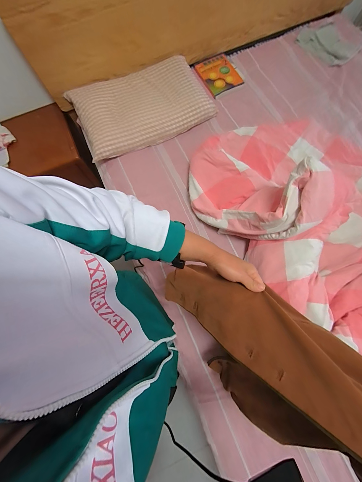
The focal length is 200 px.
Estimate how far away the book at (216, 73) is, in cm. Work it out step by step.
Opposite edges: (207, 59), (229, 89)
True span ≈ 21.5 cm
Apparent span = √((229 - 207)² + (89 - 59)²) = 37 px
Distance = focal length × true span / apparent span = 200 × 21.5 / 37 = 116.2 cm
